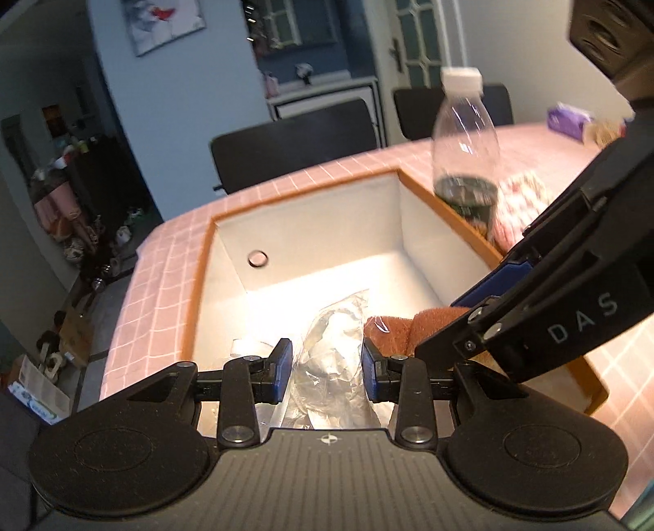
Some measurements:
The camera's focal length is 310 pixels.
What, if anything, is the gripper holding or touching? The gripper appears to be holding a crumpled, transparent plastic item between its fingers.
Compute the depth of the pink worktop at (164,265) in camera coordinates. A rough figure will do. ~47 centimetres
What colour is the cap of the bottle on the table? The cap of the bottle is white.
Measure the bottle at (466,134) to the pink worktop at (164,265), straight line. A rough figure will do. ~49 centimetres
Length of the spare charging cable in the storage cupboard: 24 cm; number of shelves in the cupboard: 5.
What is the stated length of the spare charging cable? 24 cm
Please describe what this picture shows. A black gripper with blue-edged fingers is positioned over an open, white-lined box on a table with a checked covering, with a bottle, chairs and a room in the background.
